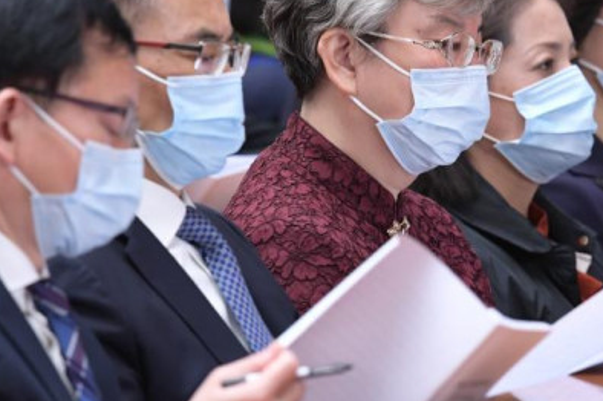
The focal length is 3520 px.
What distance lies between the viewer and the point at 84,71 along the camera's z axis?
14.6 feet

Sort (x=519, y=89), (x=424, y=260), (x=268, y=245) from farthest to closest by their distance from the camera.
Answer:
(x=519, y=89) > (x=268, y=245) > (x=424, y=260)

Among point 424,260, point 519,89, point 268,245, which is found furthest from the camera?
point 519,89

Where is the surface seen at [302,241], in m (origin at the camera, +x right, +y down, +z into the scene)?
(0.00, 0.07, 5.74)

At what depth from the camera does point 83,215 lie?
4.43m

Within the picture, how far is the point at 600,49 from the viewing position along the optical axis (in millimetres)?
8087

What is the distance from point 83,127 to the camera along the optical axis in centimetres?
445

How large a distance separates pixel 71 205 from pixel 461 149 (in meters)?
2.00

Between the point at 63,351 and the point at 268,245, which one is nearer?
the point at 63,351

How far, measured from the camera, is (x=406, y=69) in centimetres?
608

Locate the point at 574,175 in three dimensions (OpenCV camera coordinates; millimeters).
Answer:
(618, -57, 7950)

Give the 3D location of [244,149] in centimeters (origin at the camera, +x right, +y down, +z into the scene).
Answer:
(-14, -12, 832)

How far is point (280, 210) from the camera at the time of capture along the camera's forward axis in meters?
5.87

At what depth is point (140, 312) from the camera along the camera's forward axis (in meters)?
4.99

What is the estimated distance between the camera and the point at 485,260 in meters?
6.63

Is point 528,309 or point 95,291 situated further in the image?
point 528,309

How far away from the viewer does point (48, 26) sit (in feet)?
14.3

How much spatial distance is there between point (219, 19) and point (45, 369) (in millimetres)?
1620

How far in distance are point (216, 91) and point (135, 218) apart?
517mm

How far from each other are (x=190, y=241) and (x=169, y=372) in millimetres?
469

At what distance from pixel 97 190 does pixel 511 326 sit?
1.82 ft

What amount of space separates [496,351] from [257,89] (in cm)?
428
